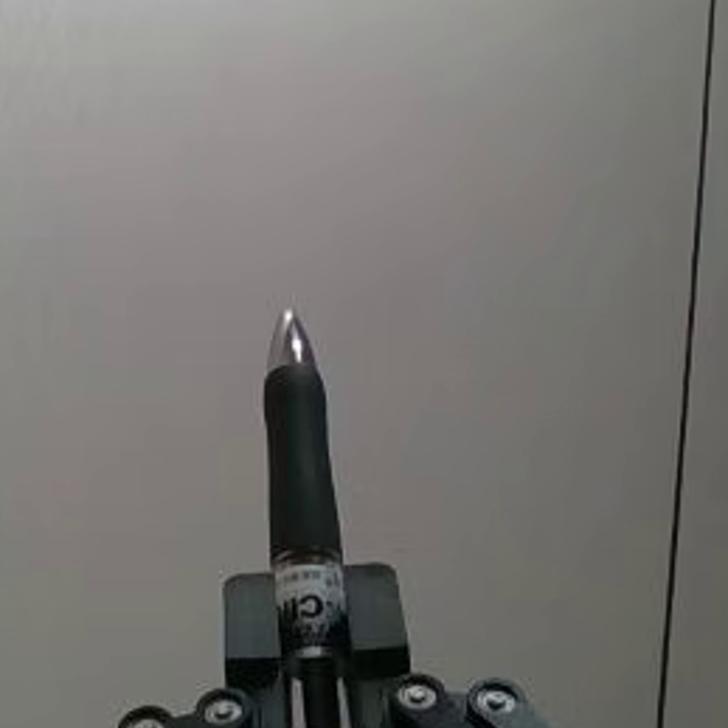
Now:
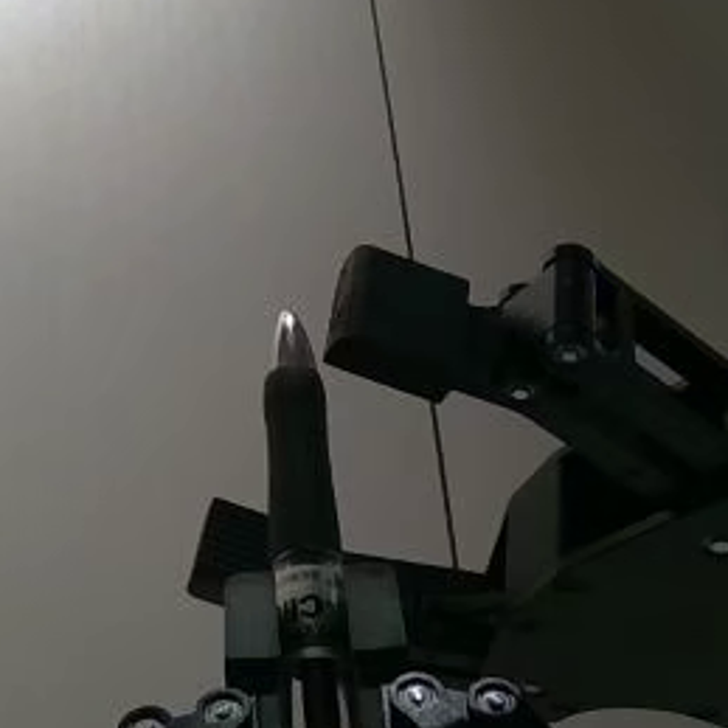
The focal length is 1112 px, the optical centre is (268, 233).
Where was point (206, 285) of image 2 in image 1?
[503, 35]
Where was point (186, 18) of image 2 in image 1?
out of view
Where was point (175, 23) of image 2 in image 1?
out of view
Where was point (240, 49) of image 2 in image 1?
out of view
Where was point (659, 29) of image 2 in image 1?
out of view
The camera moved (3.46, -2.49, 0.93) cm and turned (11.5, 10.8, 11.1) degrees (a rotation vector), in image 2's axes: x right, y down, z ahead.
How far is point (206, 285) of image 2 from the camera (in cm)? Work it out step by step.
Match in image 1: (503, 35)
Lens distortion: small
Corrected for the turn = (503, 35) rotated by (-11.5, -10.8, -11.1) degrees = (269, 241)
Shift in x = 269 - 206 = 63 px
Pixels from centre = 269 - 268 = 1 px
Depth = (focal length * move right - pixels from centre * move ahead) / shift = (1112 * 3.46 - 1 * 0.93) / 63 = (3847.52 - 0.93) / 63 = 3846.59 / 63 = 61.1 cm
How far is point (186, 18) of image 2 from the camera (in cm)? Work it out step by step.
Match in image 1: out of view, so can't triangulate
Depth by eye: about 72.3 cm
